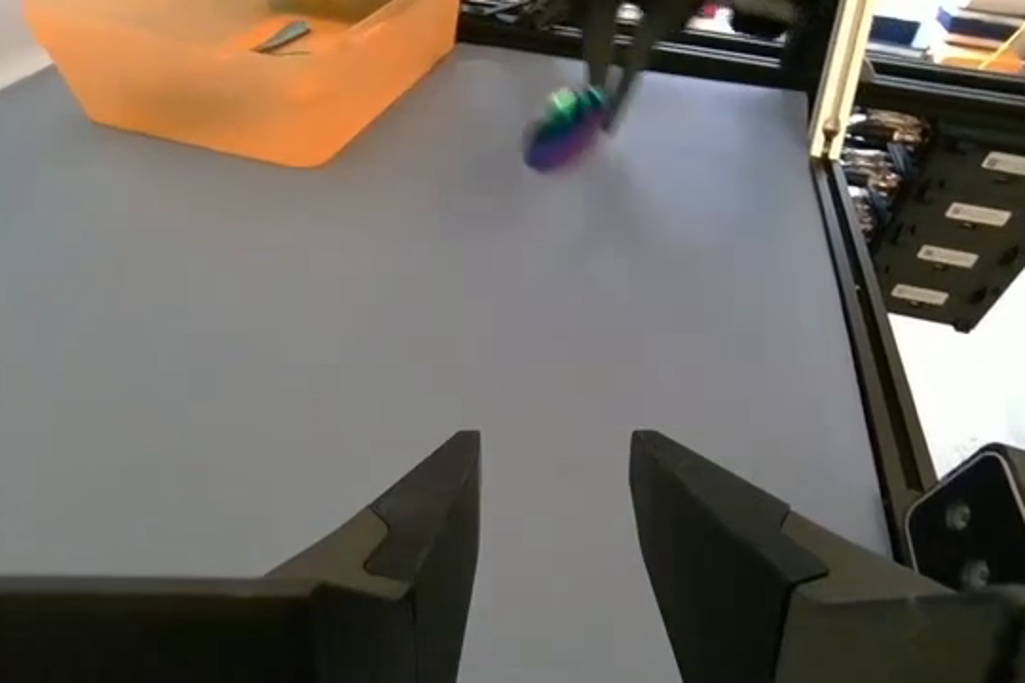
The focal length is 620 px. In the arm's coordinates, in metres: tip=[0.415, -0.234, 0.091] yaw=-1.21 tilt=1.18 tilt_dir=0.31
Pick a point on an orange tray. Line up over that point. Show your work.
Orange tray: at (169, 74)
Spot straight below the gripper: (497, 666)
Error right in the picture ≈ -0.176 m
Error up in the picture ≈ 0.261 m
Picture right, in the arm's axes = (cos(yaw), sin(yaw)) = (cos(-1.21), sin(-1.21)) = (0.353, -0.936)
Picture up, in the arm's axes = (-sin(yaw), cos(yaw)) = (0.936, 0.353)
Move = error right · picture right + error up · picture up = -0.176 · (0.353, -0.936) + 0.261 · (0.936, 0.353) = (0.182, 0.257) m
New position = tip + move = (0.415, -0.234) + (0.182, 0.257) = (0.597, 0.023) m
Length of the move = √(0.182² + 0.257²) = 0.315 m
Lined up before moving (within 0.02 m)? 0.315 ≥ 0.02, so no
